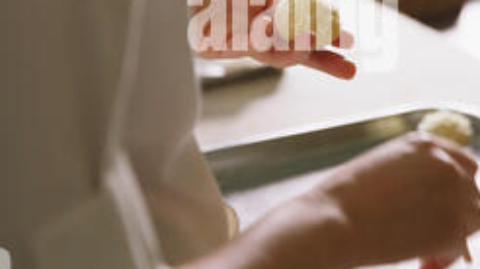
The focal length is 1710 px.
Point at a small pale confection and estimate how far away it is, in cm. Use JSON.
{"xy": [307, 20], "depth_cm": 119.1}
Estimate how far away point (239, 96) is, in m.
1.492
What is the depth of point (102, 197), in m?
0.821
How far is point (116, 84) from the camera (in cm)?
81.6
